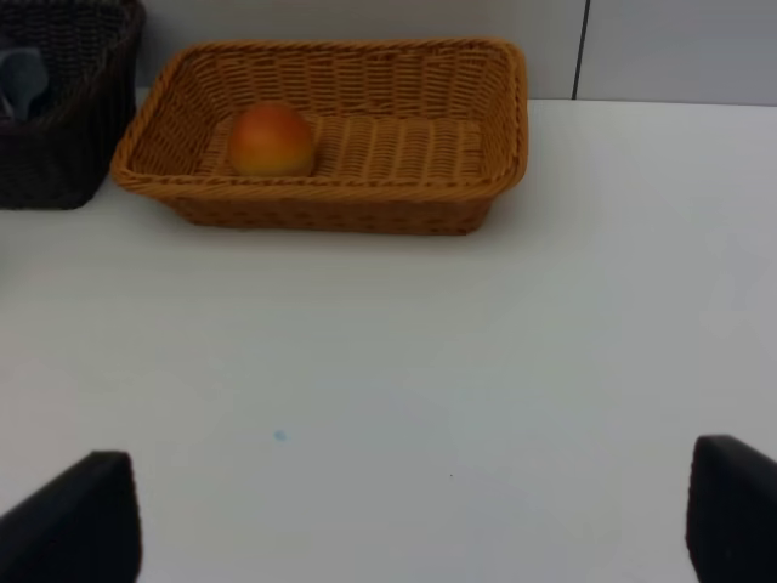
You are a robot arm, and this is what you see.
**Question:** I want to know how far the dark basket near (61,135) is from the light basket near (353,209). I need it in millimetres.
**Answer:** 219

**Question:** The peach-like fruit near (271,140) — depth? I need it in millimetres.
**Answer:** 563

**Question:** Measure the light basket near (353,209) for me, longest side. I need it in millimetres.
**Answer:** 300

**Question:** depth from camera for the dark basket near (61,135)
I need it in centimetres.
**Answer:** 54.2

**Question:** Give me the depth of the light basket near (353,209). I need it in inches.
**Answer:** 21.1

